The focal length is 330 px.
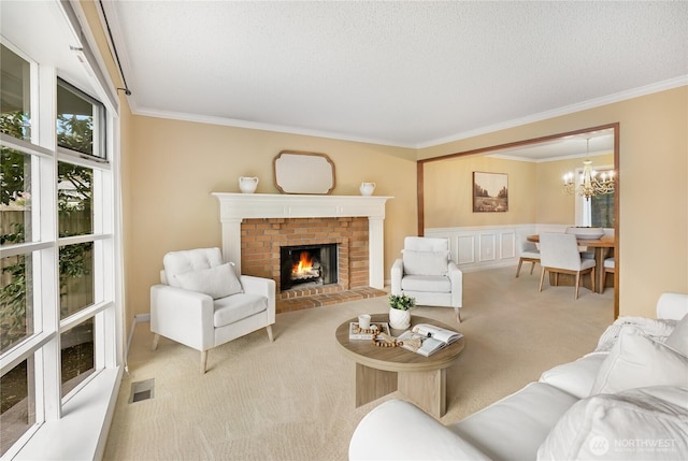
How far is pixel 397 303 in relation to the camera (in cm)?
232

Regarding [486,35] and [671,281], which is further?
[671,281]

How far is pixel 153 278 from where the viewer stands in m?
3.60

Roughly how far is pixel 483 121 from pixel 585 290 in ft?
9.72

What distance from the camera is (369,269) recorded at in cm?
496

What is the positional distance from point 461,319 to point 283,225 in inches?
95.8

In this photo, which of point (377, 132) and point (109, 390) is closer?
point (109, 390)

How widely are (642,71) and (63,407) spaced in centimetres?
465

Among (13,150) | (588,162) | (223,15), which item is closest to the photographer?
(13,150)

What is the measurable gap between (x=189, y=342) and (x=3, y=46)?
6.44 ft

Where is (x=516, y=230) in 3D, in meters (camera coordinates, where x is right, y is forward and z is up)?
(3.69, 7.10, 0.00)

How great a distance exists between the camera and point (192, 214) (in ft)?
12.4

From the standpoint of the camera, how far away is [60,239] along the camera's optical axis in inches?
67.4

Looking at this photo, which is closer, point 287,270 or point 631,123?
point 631,123

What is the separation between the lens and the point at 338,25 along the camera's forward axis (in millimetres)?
2020

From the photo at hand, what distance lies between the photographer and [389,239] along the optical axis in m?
5.29

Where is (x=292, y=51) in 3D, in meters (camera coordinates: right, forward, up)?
(-0.36, 2.33, 1.26)

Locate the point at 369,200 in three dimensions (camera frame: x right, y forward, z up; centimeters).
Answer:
(37, 480, 44)

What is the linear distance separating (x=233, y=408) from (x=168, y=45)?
7.83 ft

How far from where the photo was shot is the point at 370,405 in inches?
78.7

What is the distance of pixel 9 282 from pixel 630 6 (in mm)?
3337

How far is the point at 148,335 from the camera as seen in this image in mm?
3162

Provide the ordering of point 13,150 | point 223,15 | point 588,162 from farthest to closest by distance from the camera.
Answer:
1. point 588,162
2. point 223,15
3. point 13,150
